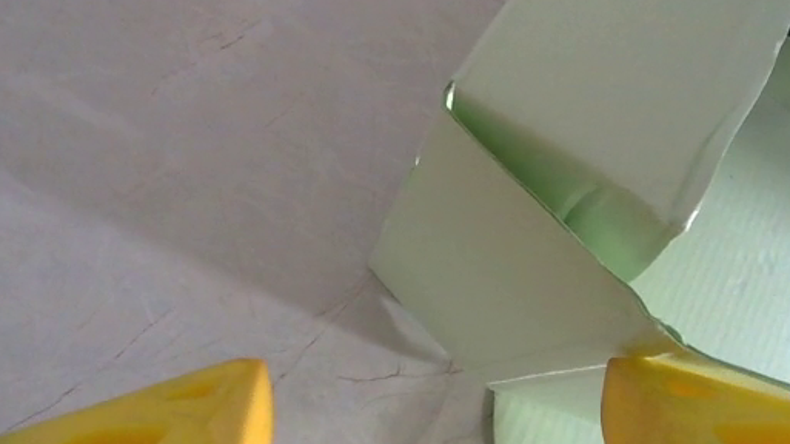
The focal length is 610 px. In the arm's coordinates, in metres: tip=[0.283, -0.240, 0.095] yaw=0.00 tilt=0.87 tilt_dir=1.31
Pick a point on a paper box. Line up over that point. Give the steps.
Paper box: pixel (656, 23)
Spot straight below the gripper: (354, 397)
Offset right in the image: about 0.023 m
Offset up in the image: about 0.049 m
Image right, in the arm's axes = (cos(yaw), sin(yaw)) = (cos(0.00), sin(0.00)) = (1.000, 0.000)
Image up, in the arm's axes = (-sin(yaw), cos(yaw)) = (0.000, 1.000)
Move = offset right * image right + offset up * image up = 0.023 * (1.000, 0.000) + 0.049 * (0.000, 1.000) = (0.023, 0.049) m
New position = tip + move = (0.283, -0.240) + (0.023, 0.049) = (0.306, -0.191) m
Distance to move = sqrt(0.023^2 + 0.049^2) = 0.054 m
Lined up before moving (within 0.02 m)? 0.054 >= 0.02, so no
